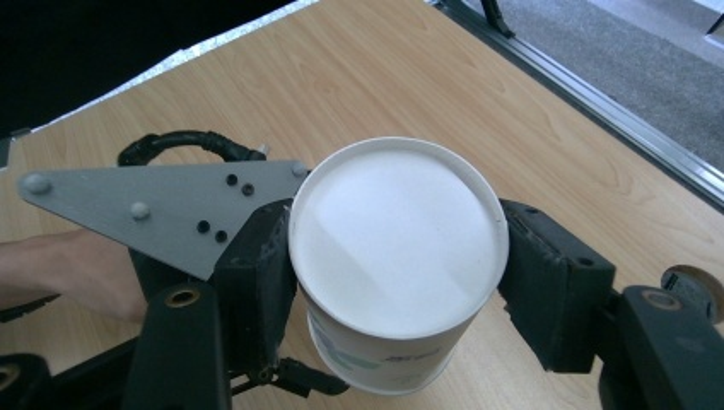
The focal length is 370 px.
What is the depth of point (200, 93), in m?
0.458
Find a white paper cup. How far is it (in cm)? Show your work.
Location: (398, 226)
Opposite edges: (295, 199), (474, 315)
Apparent size = √((474 - 295)² + (315 - 199)²) = 213 px
Physical size ≈ 4.9 cm
Depth = focal length · physical size / apparent size = 370 · 4.9 / 213 = 8.5 cm
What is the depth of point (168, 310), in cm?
6.1
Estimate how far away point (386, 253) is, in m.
0.085
